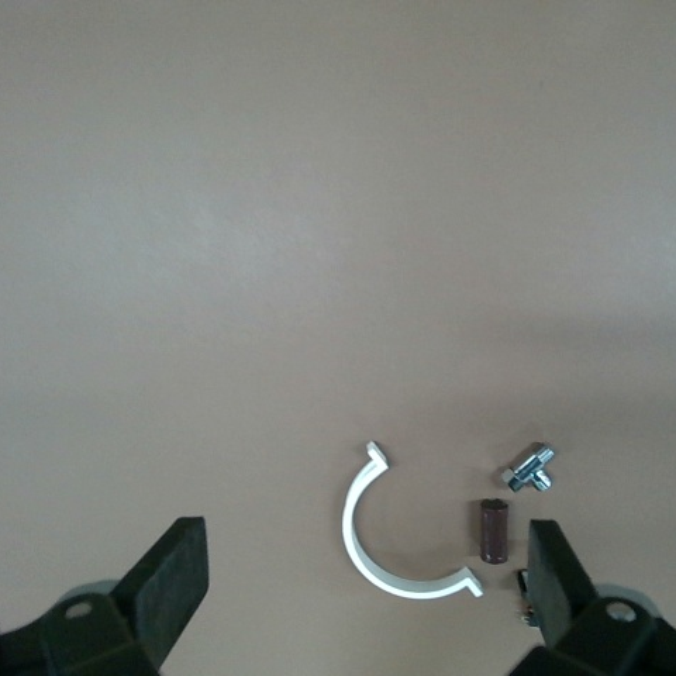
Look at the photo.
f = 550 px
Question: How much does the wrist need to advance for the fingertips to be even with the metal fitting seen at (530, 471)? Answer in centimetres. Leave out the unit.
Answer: 39.6

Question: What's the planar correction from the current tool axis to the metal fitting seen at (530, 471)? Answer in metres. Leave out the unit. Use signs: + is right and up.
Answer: 0.143, -0.105

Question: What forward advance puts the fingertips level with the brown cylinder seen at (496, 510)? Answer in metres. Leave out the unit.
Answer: 0.393

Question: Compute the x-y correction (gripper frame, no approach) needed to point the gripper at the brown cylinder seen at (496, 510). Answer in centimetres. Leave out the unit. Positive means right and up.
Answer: 10.8, -14.6

